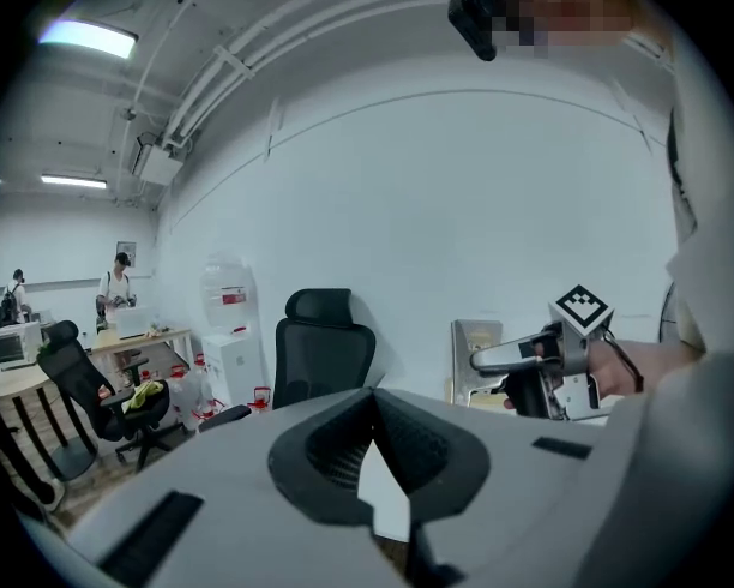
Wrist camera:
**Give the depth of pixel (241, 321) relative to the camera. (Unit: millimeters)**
1067mm.

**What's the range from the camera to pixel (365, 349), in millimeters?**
709mm.

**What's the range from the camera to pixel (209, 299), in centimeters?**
91.6cm.

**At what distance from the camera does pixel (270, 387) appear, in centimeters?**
113.3cm.

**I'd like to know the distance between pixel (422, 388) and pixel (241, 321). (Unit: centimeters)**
116.1cm.

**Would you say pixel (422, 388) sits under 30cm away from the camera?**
Nope.

